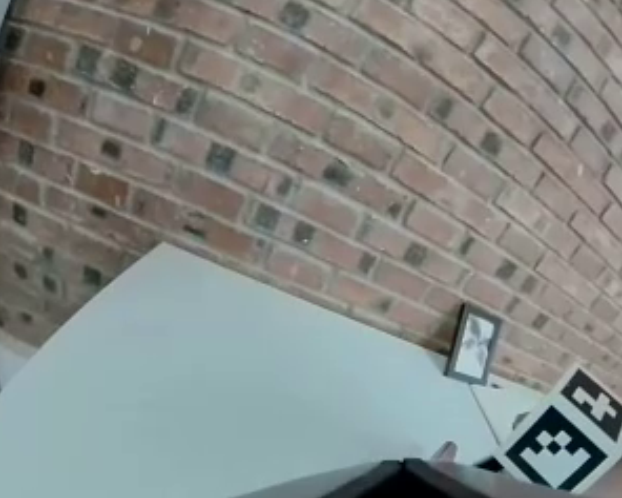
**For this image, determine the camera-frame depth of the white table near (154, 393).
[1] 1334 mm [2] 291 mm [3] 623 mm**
[2] 291 mm

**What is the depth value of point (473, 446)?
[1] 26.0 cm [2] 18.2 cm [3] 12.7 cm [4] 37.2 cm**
[4] 37.2 cm

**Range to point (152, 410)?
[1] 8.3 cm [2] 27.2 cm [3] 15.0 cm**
[2] 27.2 cm

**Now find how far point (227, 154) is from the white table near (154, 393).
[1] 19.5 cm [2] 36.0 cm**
[2] 36.0 cm

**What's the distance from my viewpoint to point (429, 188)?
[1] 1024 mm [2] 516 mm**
[2] 516 mm

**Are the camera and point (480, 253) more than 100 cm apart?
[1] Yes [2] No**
[2] No

